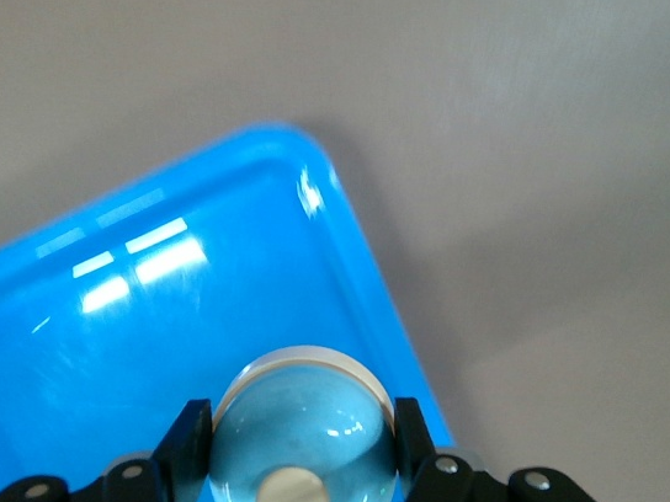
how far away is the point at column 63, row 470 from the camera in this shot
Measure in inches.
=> 12.2 inches
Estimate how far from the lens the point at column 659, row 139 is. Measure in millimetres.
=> 253 millimetres
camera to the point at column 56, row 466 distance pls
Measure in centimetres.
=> 31.1 centimetres
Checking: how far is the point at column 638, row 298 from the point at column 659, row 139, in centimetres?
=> 8.7 centimetres
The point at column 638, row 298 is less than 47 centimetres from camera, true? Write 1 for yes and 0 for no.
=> 1
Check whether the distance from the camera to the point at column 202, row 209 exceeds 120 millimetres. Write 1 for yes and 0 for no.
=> 1
